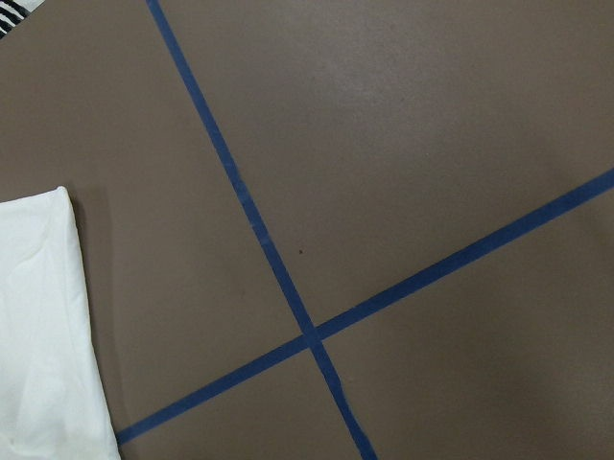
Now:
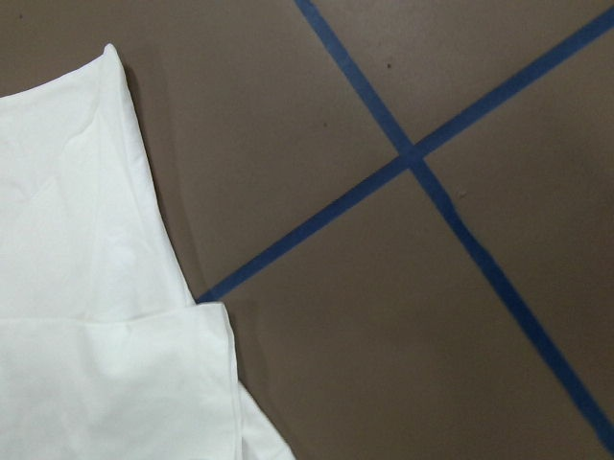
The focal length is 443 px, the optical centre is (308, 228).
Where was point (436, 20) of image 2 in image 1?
[342, 219]
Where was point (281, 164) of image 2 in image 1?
[203, 322]
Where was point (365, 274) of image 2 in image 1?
[265, 438]
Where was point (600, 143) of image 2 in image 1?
[465, 356]
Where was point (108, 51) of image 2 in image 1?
[60, 191]
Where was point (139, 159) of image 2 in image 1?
[78, 297]
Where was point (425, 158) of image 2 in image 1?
[323, 342]
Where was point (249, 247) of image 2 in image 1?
[168, 395]
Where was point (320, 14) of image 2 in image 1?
[248, 193]
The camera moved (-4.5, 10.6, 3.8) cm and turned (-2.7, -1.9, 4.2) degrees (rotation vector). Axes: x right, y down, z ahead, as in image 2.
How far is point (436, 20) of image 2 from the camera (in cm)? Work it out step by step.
Match in image 1: (342, 219)
Lens distortion: small
Without the rotation = (342, 219) rotated by (2.7, 1.9, -4.2) degrees = (355, 195)
Shift in y = 195 - 20 = 175 px
Pixels from centre = 195 - 228 = -33 px
Depth = (focal length * move down - pixels from centre * move ahead) / shift = (443 * 10.6 - (-33) * 3.8) / 175 = (4695.8 - (-125.4)) / 175 = 4821.2 / 175 = 27.5 cm
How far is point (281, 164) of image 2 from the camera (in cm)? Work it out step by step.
Match in image 1: (203, 322)
Lens distortion: small
Without the rotation = (203, 322) rotated by (2.7, 1.9, -4.2) degrees = (226, 307)
Shift in y = 307 - 164 = 143 px
Pixels from centre = 307 - 228 = 79 px
Depth = (focal length * move down - pixels from centre * move ahead) / shift = (443 * 10.6 - 79 * 3.8) / 143 = (4695.8 - 300.2) / 143 = 4395.6 / 143 = 30.7 cm
